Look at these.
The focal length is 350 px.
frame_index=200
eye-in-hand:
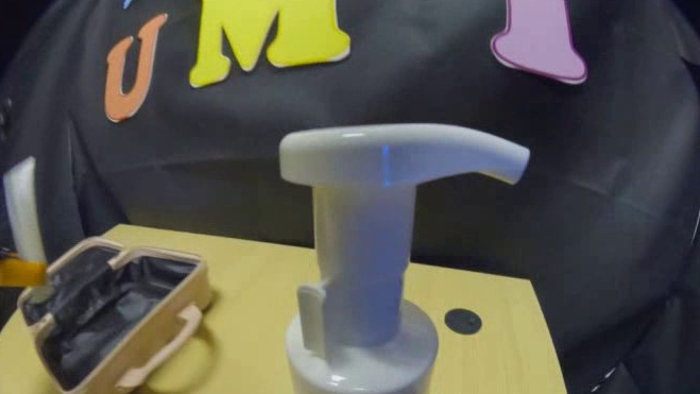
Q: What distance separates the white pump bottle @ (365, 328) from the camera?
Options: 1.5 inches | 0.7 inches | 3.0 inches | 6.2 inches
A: 3.0 inches
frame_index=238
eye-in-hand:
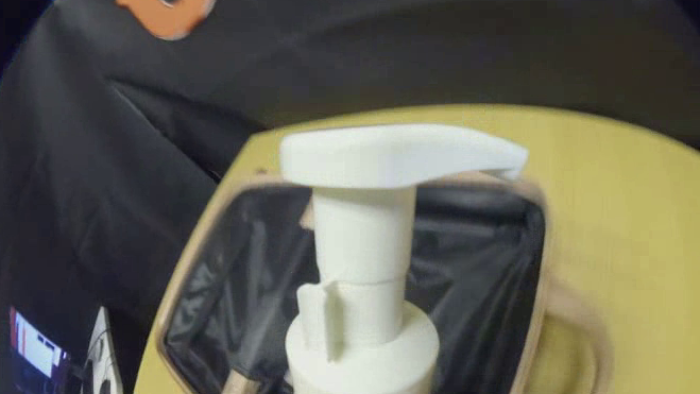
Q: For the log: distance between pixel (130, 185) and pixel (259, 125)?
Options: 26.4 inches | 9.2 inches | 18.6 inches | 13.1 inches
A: 13.1 inches
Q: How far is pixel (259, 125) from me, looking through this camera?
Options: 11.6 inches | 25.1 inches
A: 25.1 inches
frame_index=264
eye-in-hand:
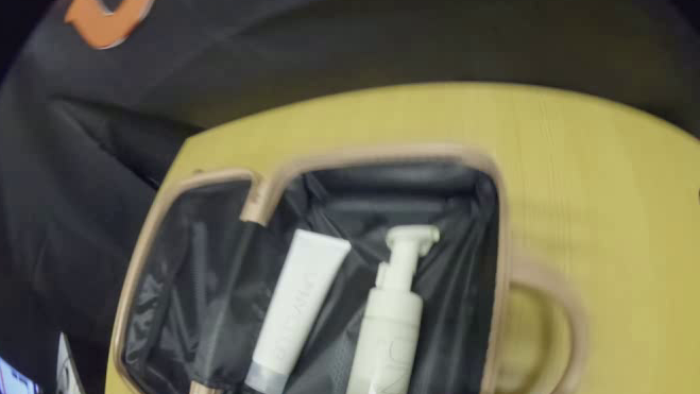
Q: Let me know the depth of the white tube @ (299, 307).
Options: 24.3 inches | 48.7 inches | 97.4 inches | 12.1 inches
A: 12.1 inches
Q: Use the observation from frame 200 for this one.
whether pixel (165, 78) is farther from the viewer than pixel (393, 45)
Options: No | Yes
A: Yes
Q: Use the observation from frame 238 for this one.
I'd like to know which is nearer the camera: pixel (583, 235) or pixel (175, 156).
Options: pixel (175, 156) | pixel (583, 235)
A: pixel (583, 235)
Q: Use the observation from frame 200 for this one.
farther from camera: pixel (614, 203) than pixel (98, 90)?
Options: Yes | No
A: No
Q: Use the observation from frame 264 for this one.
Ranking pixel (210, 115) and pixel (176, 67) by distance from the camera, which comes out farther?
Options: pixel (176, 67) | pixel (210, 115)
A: pixel (210, 115)
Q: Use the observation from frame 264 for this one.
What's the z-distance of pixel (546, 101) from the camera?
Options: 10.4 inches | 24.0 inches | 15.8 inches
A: 15.8 inches
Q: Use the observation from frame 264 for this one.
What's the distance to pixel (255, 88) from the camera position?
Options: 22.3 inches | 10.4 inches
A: 22.3 inches
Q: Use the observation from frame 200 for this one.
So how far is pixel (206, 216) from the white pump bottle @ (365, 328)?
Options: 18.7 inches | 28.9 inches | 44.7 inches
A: 28.9 inches
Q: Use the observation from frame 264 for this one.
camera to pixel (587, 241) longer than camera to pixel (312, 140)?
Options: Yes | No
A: No
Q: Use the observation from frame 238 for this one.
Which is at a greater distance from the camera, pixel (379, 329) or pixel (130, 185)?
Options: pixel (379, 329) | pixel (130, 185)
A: pixel (130, 185)
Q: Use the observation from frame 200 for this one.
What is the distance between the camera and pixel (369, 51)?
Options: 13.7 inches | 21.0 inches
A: 21.0 inches
